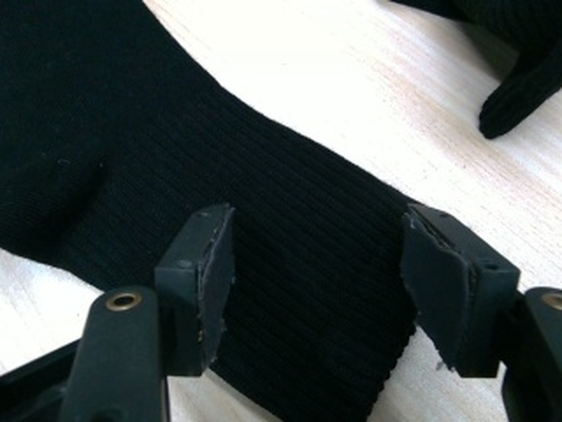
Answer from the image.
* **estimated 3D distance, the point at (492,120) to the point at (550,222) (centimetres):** 3.7
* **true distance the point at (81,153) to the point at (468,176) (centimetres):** 11.9
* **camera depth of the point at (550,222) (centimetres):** 11.7
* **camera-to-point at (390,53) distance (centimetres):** 13.9
